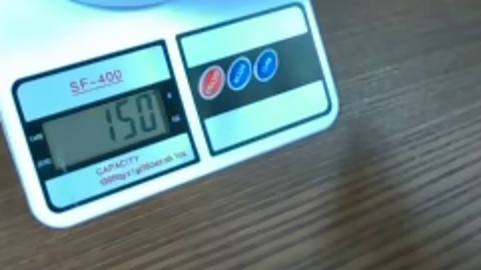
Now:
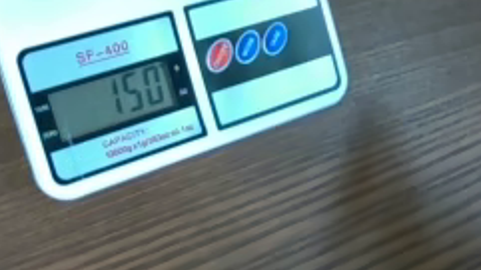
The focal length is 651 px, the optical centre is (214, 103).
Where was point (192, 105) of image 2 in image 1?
[185, 131]
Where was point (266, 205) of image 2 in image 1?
[259, 229]
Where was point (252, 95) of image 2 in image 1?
[244, 120]
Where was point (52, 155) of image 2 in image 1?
[47, 183]
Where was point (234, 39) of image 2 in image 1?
[226, 66]
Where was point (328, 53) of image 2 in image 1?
[319, 78]
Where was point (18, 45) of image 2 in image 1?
[13, 74]
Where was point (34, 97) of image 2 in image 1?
[29, 125]
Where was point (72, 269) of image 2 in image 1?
out of view
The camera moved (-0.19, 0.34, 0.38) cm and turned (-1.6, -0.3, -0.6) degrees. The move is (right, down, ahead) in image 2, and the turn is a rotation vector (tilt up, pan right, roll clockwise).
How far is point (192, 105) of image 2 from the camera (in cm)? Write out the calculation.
Same point in image 1: (185, 131)
Lens distortion: small
With the camera's turn undone = (185, 131) rotated by (1.6, 0.3, 0.6) degrees = (188, 113)
Parallax in y = 113 − 105 = 8 px, too small to triangulate
Depth by eye ≈ 27.9 cm
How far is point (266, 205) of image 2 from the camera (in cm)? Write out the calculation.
Same point in image 1: (259, 229)
Lens distortion: small
With the camera's turn undone = (259, 229) rotated by (1.6, 0.3, 0.6) degrees = (261, 211)
Parallax in y = 211 − 205 = 6 px, too small to triangulate
Depth by eye ≈ 30.1 cm
